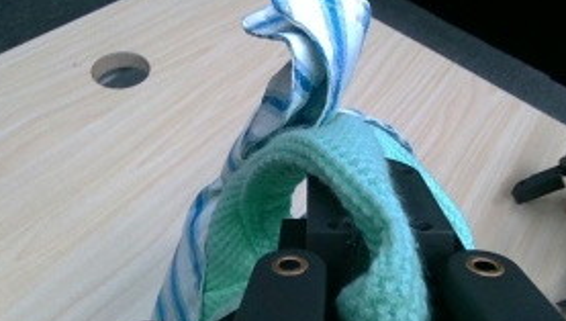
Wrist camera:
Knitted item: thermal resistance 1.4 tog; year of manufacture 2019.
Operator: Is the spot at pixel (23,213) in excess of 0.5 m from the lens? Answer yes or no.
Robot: no
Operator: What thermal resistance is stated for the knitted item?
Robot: 1.4 tog
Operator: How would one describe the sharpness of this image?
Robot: Slightly soft, low resolution
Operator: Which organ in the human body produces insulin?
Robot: The pancreas
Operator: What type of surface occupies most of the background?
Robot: A light wood-grain tabletop
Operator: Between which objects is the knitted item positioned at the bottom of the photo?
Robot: The black gripper jaws
